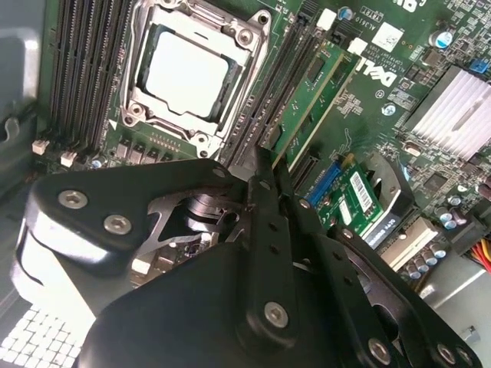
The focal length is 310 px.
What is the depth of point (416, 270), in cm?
24.5
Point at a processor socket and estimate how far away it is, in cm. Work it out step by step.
Position in the image: (195, 57)
Endpoints: (125, 67), (251, 86)
Apparent size = √((251 - 125)² + (86 - 67)²) = 127 px
Actual size ≈ 7.8 cm
Depth = focal length · actual size / apparent size = 310 · 7.8 / 127 = 19.0 cm
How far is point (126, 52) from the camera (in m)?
0.18
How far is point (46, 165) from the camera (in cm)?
23.6
